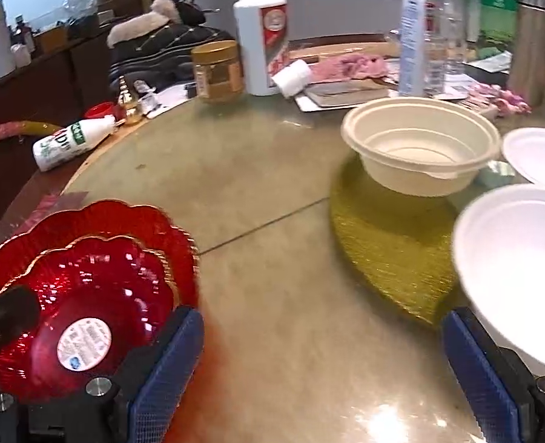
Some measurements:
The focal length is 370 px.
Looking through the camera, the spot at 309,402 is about 0.215 metres away.
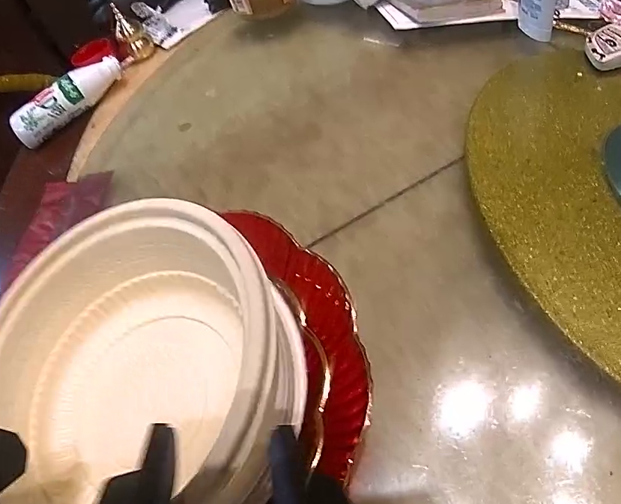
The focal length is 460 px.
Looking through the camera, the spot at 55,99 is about 0.436 metres away.
